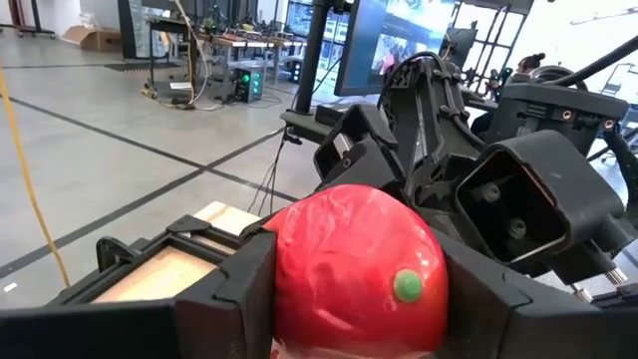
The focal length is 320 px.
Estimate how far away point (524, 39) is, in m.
4.264
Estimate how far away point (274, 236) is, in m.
0.097
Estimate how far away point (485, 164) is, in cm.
14.8
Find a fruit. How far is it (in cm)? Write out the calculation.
Location: (289, 269)
Opposite edges: (274, 271), (446, 271)
Apparent size = 446 - 274 = 172 px
Real size ≈ 4.5 cm
Distance = focal length × real size / apparent size = 320 × 4.5 / 172 = 8.4 cm
